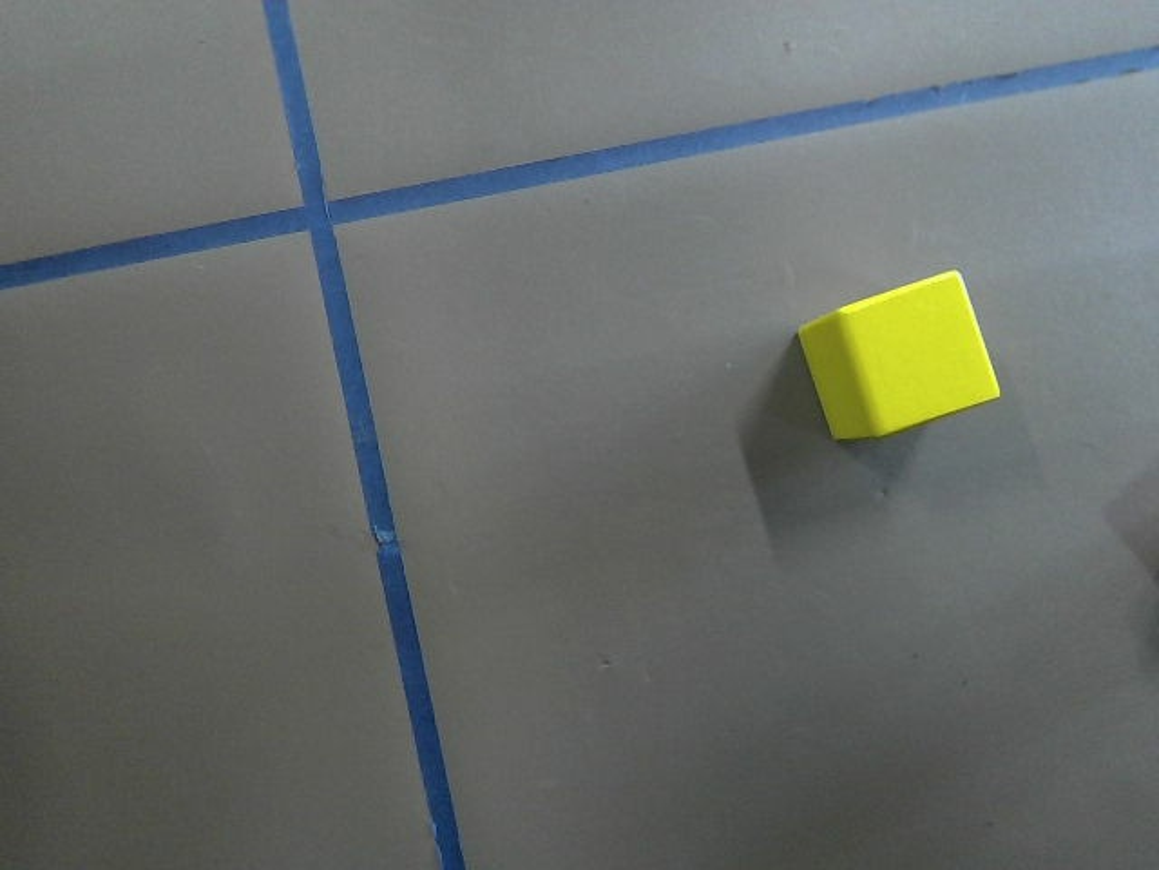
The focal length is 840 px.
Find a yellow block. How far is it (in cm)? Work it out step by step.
Position in the image: (899, 361)
Edge pixels: (817, 386), (980, 332)
Apparent size = sqrt((980 - 817)**2 + (386 - 332)**2) = 172 px
Actual size ~ 6.2 cm
Distance from the camera = focal length * actual size / apparent size = 840 * 6.2 / 172 = 30.3 cm
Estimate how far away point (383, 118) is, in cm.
34.4
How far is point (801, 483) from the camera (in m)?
0.350
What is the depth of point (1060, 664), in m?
0.355
